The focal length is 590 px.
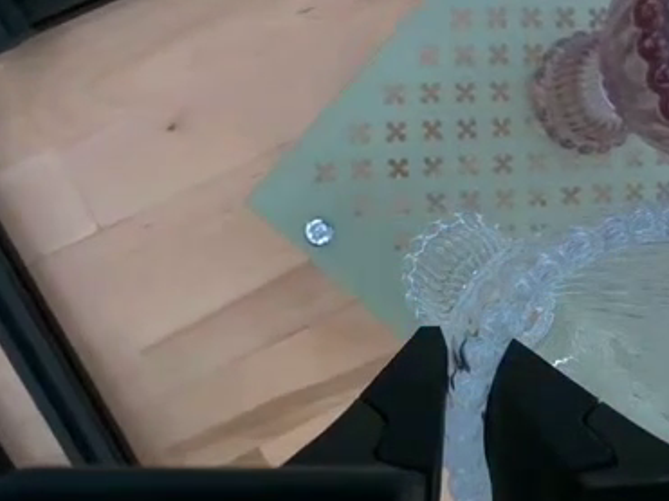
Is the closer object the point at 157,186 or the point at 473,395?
the point at 473,395

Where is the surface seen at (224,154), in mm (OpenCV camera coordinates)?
(-57, -51, 318)

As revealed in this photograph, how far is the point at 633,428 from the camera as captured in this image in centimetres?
6.4

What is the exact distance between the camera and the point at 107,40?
0.311 metres

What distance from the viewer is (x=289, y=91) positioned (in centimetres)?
31.6

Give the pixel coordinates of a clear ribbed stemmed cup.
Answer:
[632, 327]

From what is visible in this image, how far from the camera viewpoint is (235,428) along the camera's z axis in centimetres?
33.3

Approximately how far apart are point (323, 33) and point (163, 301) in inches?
6.58

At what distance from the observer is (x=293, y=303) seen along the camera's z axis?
328 mm

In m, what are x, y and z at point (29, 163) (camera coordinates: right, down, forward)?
(-0.154, -0.045, 0.315)

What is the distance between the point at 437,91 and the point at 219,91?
16.0 cm

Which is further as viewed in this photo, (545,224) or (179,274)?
(179,274)

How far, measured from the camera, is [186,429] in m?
0.332

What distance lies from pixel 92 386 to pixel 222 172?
133 mm

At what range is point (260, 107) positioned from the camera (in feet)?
1.038

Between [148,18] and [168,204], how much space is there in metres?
0.095

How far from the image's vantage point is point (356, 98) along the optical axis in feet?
0.619

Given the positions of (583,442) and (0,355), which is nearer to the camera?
(583,442)
